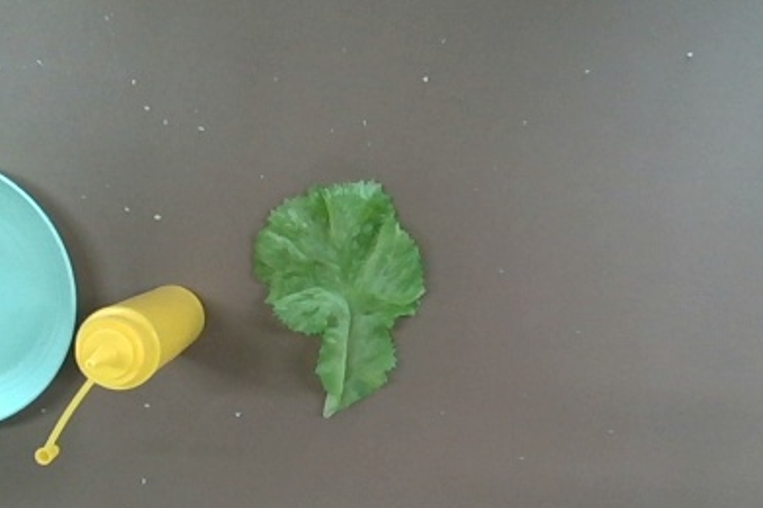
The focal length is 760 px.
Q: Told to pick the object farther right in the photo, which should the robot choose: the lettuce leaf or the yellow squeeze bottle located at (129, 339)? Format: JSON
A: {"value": "the lettuce leaf"}
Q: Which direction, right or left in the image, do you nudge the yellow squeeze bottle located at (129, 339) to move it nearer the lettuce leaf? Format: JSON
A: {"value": "right"}
